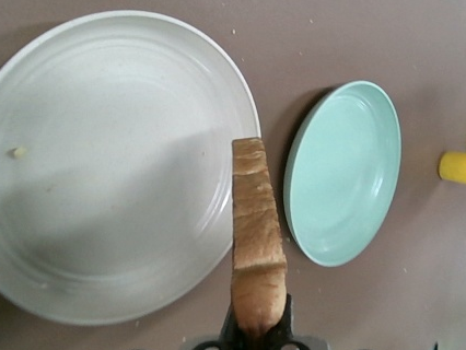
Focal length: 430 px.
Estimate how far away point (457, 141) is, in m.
0.761
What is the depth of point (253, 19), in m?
0.353
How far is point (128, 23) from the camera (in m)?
0.251
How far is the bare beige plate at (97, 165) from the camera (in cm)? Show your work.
True span ≈ 19.3 cm
Edges: (60, 321), (144, 12)
Span in the image = √((144 - 60)² + (321 - 12)²) = 320 px
Distance from the camera = focal length · true span / span in the image = 430 · 19.3 / 320 = 25.9 cm
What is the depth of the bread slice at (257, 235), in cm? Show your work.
True span ≈ 1.7 cm
Edges: (233, 235), (281, 235)
Span in the image = 281 - 233 = 48 px
Distance from the camera = focal length · true span / span in the image = 430 · 1.7 / 48 = 15.2 cm
